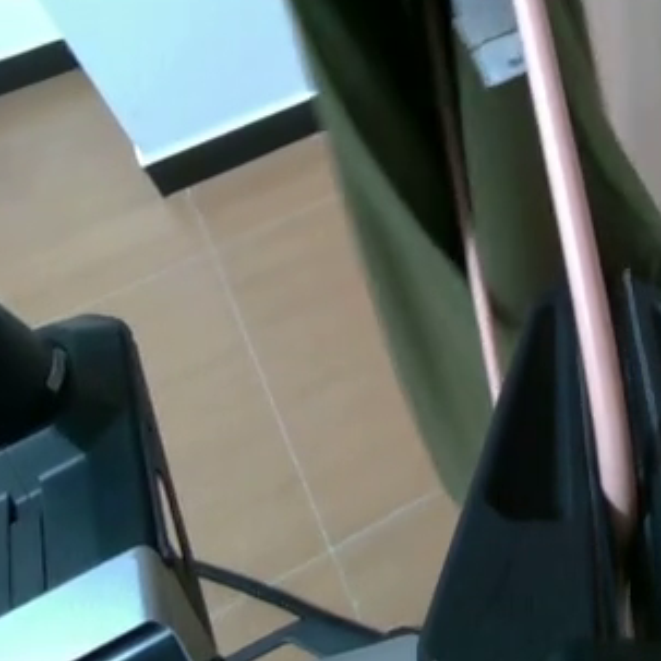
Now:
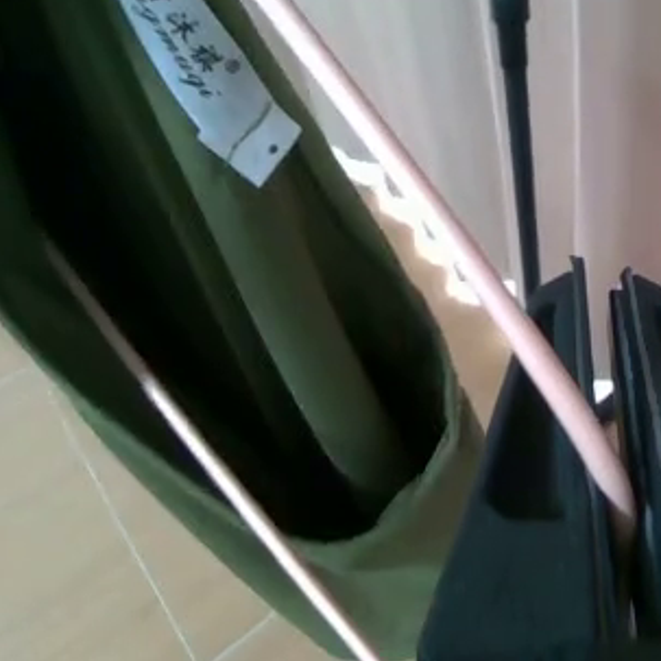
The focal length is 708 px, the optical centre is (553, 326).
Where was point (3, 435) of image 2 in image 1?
[183, 307]
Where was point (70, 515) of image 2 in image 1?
[233, 388]
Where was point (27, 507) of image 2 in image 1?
[197, 374]
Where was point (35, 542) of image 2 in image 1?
[202, 406]
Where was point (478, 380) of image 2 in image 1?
hidden
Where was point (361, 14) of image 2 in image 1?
out of view
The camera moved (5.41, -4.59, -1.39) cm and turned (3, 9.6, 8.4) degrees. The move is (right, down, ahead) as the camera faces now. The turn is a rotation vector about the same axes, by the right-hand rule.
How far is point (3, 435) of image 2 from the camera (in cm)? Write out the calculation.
Same point in image 1: (183, 307)
Lens distortion: too large to triangulate
Depth ≈ 136.2 cm
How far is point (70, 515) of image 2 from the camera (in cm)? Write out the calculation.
Same point in image 1: (233, 388)
Lens distortion: too large to triangulate
Depth ≈ 124.1 cm
